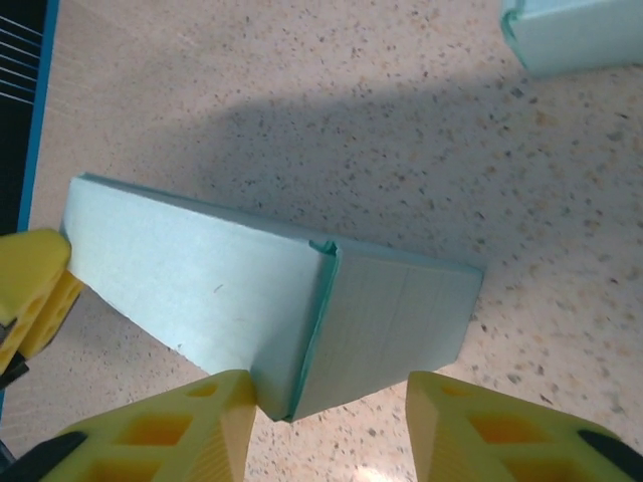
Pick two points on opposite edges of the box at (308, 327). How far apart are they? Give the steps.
Real size ≈ 16.0 cm
Opposite edges: (71, 270), (451, 362)
Size in the image = √((451 − 71)² + (362 − 270)²) = 391 px
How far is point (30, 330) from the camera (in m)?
0.181
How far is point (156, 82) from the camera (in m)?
0.351
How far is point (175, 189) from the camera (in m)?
0.312
